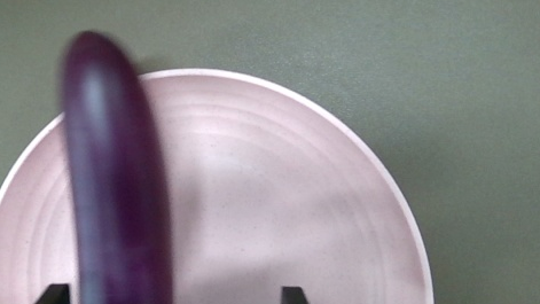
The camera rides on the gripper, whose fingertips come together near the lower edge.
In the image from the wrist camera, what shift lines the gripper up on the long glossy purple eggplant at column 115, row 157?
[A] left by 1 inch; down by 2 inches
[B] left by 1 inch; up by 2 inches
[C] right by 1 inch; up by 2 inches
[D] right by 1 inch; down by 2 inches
[B]
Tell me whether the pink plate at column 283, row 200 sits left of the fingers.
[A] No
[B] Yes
[A]
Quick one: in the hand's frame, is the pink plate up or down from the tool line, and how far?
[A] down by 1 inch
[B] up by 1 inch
[B]
